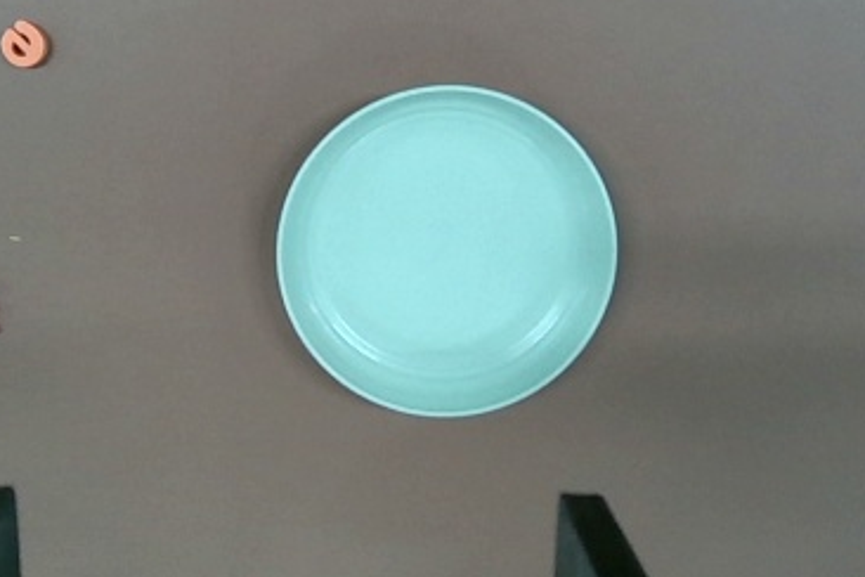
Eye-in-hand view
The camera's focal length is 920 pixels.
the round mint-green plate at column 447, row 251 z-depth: 55.3 centimeters.
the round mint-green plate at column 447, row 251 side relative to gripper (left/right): Right.
